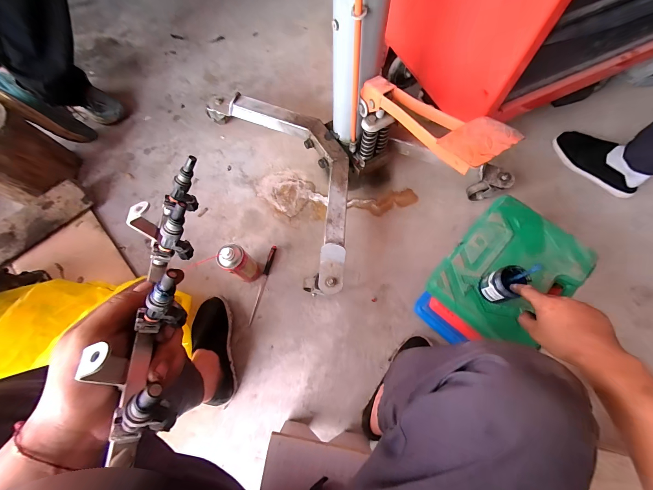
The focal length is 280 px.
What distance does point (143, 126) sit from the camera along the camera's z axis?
0.926 m

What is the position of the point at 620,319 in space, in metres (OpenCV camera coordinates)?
(0.757, 0.193, 0.715)

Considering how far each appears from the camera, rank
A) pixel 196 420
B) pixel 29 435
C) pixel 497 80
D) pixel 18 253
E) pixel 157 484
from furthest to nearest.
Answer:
pixel 18 253 > pixel 196 420 > pixel 497 80 > pixel 157 484 > pixel 29 435

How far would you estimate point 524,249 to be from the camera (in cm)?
58.9

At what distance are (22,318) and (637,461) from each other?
1.002 meters

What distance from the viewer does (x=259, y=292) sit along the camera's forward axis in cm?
77.3

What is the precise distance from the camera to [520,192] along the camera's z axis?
34.30 inches

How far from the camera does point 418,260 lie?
0.804 metres

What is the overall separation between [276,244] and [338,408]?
0.456m

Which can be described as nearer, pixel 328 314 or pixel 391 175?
pixel 328 314

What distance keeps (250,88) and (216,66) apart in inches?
6.51

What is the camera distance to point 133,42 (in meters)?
1.163

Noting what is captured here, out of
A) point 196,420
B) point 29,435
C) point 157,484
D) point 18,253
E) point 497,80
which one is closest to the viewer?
point 29,435

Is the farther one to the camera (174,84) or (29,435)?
(174,84)

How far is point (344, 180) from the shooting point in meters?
0.736

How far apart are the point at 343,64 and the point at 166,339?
0.590 metres

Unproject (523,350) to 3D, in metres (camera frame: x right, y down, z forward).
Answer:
(0.191, 0.102, 0.269)

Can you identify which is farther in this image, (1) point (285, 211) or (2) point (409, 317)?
(1) point (285, 211)

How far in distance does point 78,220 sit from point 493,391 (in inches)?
43.58

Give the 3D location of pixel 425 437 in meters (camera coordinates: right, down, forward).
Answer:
(0.100, 0.195, 0.281)

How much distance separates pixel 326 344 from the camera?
0.719 m

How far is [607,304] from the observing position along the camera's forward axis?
0.739 meters

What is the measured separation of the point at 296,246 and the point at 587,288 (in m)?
0.826
